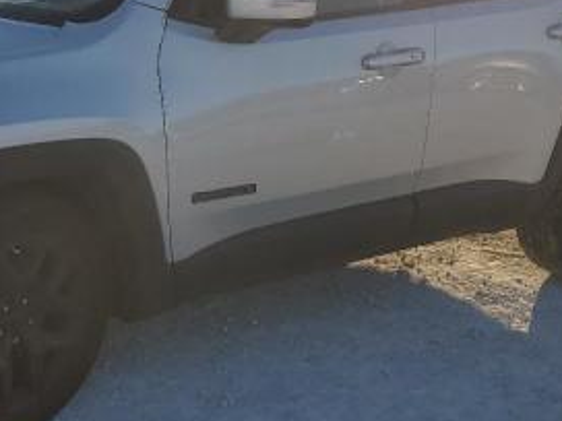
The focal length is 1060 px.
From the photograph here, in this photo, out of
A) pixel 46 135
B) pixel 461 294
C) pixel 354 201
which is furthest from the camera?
pixel 461 294

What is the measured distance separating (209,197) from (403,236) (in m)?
1.04

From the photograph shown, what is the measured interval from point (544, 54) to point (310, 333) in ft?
4.93

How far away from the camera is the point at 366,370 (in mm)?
4146

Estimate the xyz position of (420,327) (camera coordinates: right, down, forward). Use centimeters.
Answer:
(57, 49, 458)

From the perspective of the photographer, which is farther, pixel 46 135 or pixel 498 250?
pixel 498 250

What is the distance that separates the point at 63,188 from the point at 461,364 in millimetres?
1790

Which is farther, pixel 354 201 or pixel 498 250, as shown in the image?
pixel 498 250

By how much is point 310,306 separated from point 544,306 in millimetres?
1054

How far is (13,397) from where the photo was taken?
3.36 meters

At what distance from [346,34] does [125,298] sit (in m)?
1.25

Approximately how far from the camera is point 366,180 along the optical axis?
4.09 metres

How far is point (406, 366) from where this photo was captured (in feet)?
13.8

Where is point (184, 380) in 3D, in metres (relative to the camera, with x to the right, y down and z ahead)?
(-0.36, 0.63, 3.93)

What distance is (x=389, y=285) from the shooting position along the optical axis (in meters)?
5.02

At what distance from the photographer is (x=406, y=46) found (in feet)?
13.3

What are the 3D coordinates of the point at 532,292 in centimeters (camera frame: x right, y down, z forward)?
(114, 37, 510)

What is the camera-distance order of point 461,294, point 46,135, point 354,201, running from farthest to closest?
1. point 461,294
2. point 354,201
3. point 46,135

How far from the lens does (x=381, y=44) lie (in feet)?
13.0

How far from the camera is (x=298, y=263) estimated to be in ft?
13.1

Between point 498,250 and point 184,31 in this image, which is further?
point 498,250

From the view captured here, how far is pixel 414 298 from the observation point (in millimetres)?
4896

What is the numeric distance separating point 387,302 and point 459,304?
0.32 m
